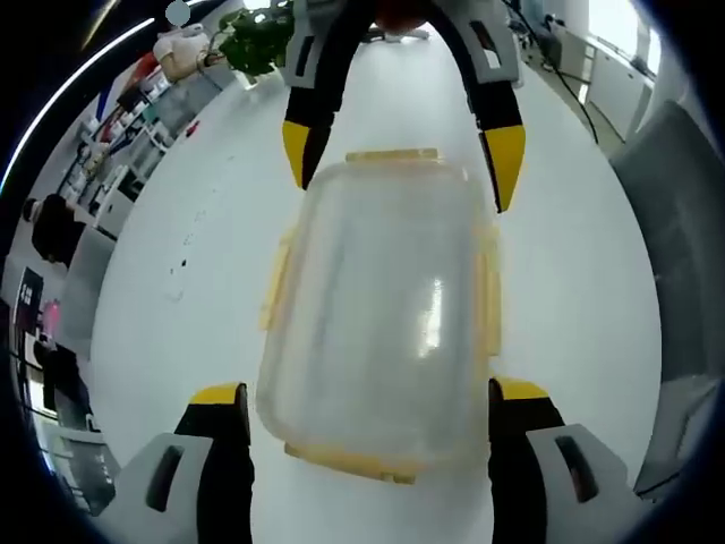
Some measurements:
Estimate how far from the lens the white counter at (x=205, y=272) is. 9.7 in or so.
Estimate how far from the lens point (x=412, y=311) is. 6.9 in or so.
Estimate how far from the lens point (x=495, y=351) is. 5.9 in or so.
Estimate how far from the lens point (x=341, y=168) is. 9.9 in or so.
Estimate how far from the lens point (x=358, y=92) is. 13.0 in or so.
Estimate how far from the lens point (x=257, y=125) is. 14.6 in or so.
